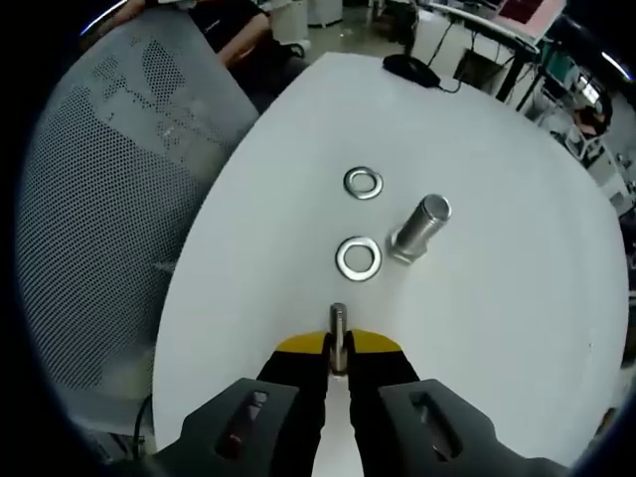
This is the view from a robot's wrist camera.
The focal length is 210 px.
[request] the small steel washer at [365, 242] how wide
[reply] approximately 3.6 cm
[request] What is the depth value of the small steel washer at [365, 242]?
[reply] approximately 16.9 cm
